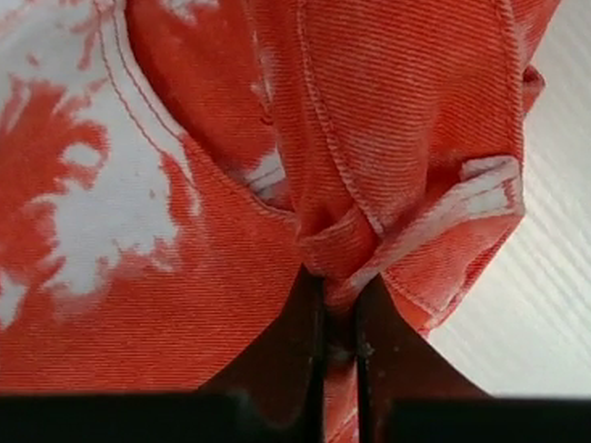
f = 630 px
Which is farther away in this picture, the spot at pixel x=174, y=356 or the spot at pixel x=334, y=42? The spot at pixel x=174, y=356.
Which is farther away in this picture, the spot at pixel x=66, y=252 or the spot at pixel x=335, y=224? The spot at pixel x=66, y=252.
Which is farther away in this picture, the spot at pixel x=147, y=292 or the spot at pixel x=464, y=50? The spot at pixel x=147, y=292.
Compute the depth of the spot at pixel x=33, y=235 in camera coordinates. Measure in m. 0.213 metres.
